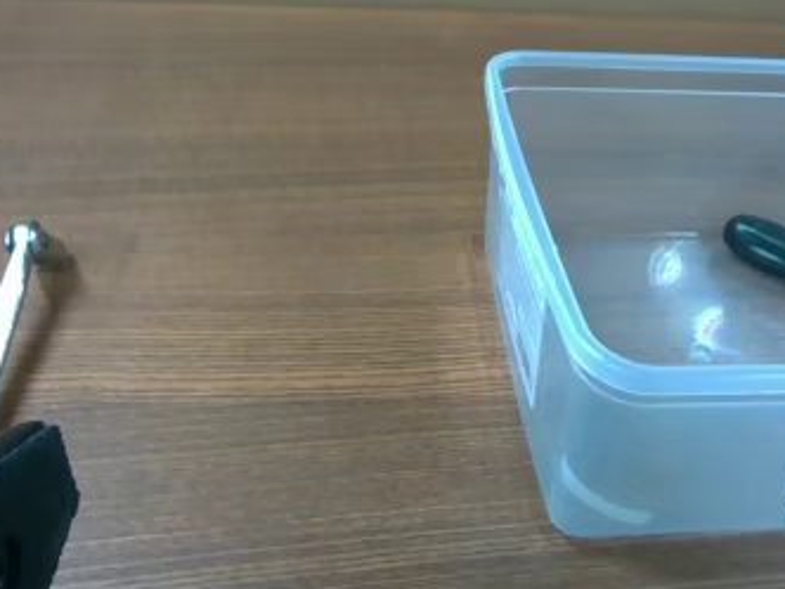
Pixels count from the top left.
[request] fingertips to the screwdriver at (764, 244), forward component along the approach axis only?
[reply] About 25.1 centimeters, forward only.
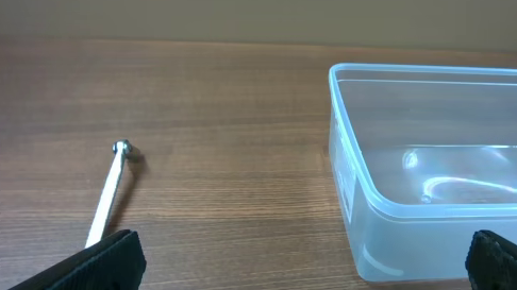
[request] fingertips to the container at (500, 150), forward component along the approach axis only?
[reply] About 27.9 centimeters, forward only.
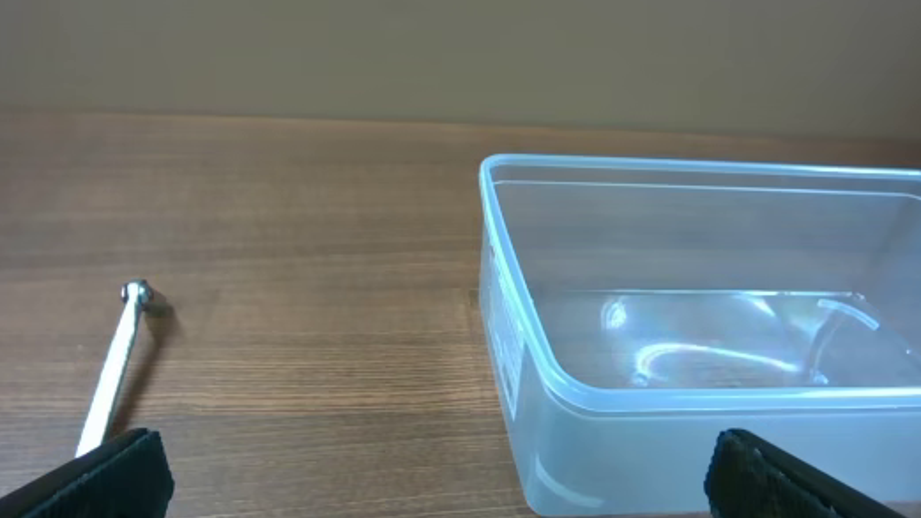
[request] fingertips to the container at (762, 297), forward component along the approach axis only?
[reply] About 27.9 centimeters, forward only.
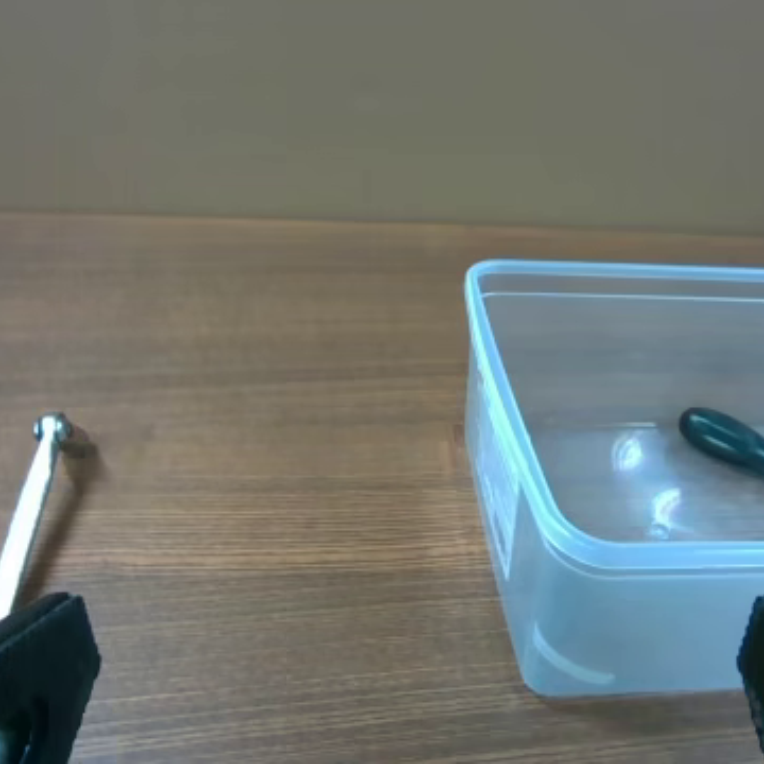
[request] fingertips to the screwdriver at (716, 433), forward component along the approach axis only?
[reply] About 25.2 centimeters, forward only.
